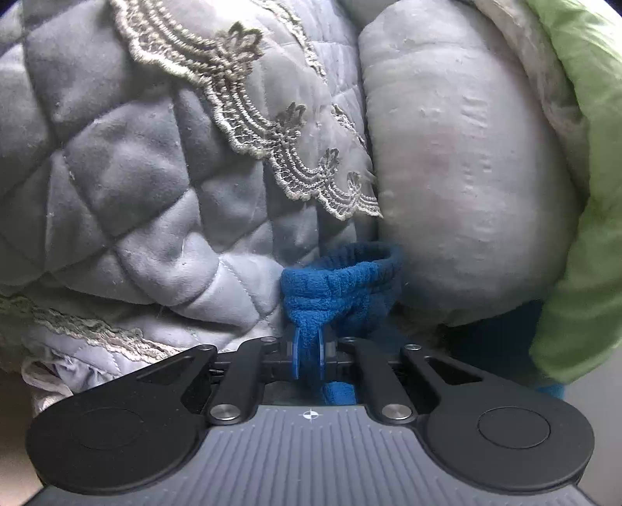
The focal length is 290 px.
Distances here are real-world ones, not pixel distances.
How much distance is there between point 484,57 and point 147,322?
27.8cm

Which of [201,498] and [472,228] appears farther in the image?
[472,228]

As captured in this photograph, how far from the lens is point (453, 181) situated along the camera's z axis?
17.6 cm

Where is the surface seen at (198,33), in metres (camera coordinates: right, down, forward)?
(-0.035, -0.072, 0.066)

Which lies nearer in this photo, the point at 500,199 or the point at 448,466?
the point at 448,466

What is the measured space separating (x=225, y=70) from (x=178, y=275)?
3.07 inches

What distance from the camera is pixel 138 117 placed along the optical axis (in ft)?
0.23

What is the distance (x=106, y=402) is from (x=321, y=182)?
14.8 centimetres

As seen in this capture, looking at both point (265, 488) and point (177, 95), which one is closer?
point (265, 488)

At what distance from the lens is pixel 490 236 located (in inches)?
6.65

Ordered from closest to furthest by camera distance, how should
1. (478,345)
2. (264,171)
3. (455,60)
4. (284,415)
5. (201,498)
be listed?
1. (201,498)
2. (284,415)
3. (264,171)
4. (455,60)
5. (478,345)

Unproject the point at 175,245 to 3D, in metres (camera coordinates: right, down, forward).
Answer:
(-0.051, -0.006, 0.101)

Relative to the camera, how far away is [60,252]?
0.248ft

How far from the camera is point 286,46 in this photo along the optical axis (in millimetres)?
102

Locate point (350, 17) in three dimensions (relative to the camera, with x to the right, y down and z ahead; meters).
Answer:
(0.047, -0.282, 0.244)

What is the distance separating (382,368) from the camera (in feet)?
0.26

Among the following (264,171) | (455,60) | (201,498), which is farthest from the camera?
(455,60)

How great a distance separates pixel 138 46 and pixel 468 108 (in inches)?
7.79

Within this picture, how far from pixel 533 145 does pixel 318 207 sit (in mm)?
160

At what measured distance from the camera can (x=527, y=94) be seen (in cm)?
14.0

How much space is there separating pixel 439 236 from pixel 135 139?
0.616 feet

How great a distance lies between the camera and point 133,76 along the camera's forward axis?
61mm

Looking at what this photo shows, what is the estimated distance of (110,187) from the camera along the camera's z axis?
0.07m
